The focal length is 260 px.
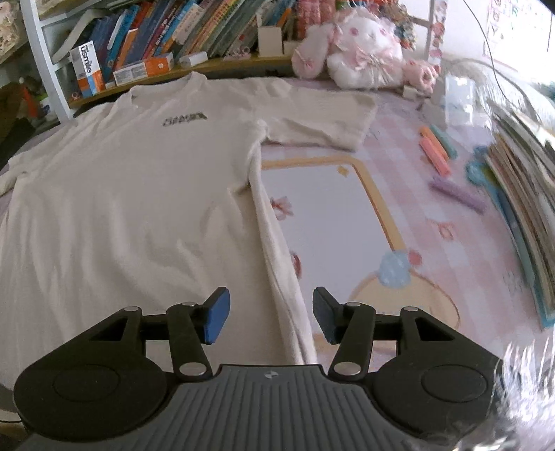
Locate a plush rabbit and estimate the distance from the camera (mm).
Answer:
[362, 55], 396 mm

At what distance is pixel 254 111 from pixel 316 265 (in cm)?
28.2

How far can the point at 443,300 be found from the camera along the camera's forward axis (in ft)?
0.586

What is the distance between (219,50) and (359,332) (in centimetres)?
64.8

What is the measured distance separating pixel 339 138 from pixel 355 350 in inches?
11.90

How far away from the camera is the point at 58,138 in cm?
41.5

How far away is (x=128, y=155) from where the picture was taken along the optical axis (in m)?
0.327

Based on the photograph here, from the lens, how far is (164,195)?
10.47 inches

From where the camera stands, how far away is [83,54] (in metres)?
0.388

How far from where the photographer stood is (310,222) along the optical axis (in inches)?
9.36

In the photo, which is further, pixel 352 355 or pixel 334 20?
pixel 334 20

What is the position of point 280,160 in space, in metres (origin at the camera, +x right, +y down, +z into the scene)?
(0.004, -0.075, 0.299)

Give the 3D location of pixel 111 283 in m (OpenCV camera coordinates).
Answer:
(-0.146, 0.050, 0.194)

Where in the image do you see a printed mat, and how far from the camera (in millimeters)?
(335, 213), 244 millimeters

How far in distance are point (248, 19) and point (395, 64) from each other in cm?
33.9

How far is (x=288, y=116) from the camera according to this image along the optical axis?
37.2 centimetres

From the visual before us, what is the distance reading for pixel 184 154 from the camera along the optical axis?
12.41 inches

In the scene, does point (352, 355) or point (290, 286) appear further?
point (290, 286)

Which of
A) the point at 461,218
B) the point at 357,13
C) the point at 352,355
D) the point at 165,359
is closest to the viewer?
the point at 352,355
